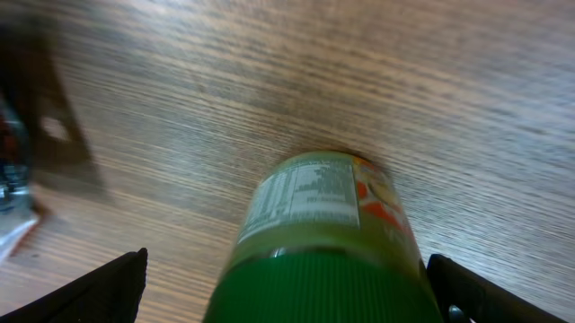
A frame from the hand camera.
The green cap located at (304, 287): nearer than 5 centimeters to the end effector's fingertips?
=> Yes.
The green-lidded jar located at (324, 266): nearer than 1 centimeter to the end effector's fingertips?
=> No.
